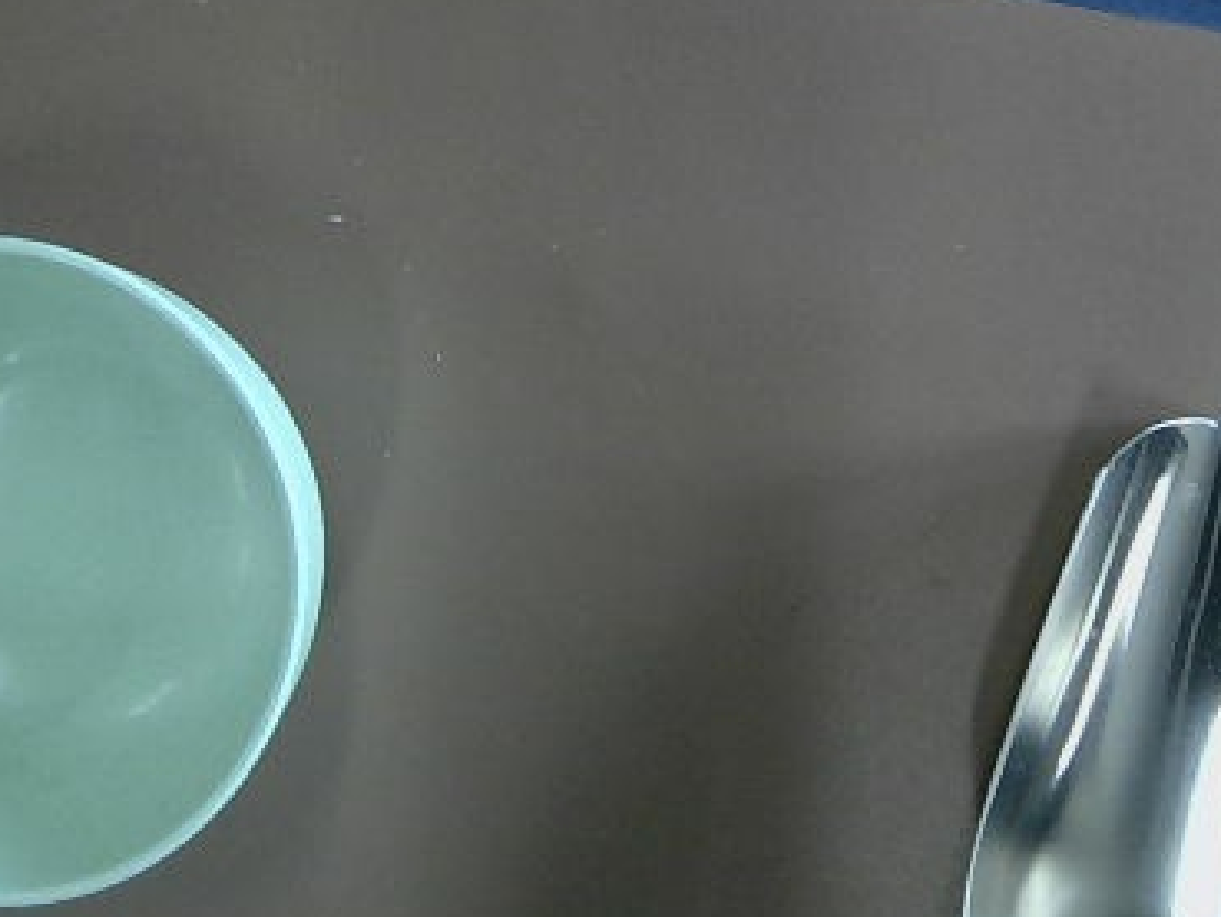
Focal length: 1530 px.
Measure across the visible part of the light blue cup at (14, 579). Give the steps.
True size ≈ 13.7 cm
Edge pixels: (14, 240), (14, 905)
Apparent size = 905 − 240 = 665 px
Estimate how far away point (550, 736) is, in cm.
35.6
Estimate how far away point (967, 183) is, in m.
0.34
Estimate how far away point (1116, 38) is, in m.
0.34
